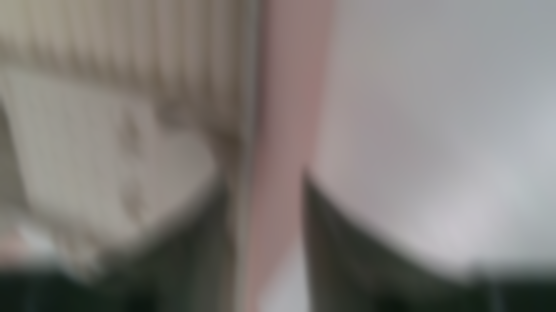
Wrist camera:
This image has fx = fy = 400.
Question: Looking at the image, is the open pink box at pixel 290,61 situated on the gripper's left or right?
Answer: Right

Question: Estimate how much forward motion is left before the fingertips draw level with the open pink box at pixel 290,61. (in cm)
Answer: 4.6 centimetres

